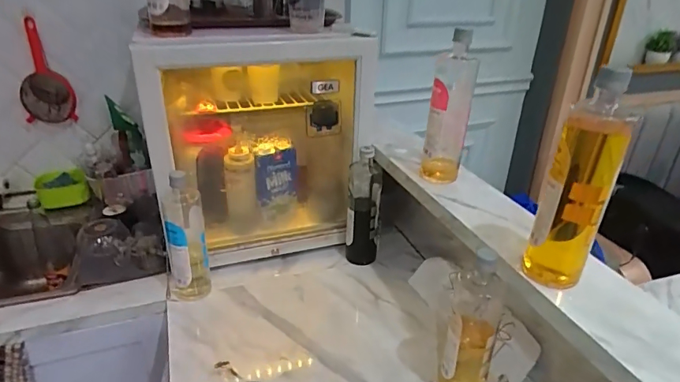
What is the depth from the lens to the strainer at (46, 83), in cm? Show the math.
Edge pixels: (31, 16), (39, 121)
Actual size across the line of sight: about 27.4 cm
Apparent size = sqrt((39 - 31)^2 + (121 - 16)^2) = 105 px
Focal length: about 450 px
Distance = focal length * actual size / apparent size = 450 * 27.4 / 105 = 117.4 cm
